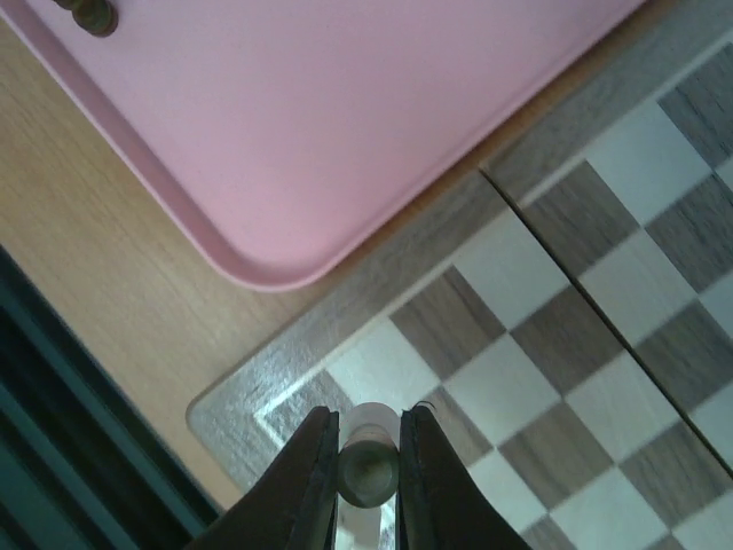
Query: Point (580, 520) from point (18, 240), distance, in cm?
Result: 25.4 centimeters.
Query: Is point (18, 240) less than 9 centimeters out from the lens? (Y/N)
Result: N.
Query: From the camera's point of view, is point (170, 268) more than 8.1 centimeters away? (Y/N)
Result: Y.
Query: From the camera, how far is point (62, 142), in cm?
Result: 19.1 centimeters.
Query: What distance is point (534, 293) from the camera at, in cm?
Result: 15.6 centimeters.
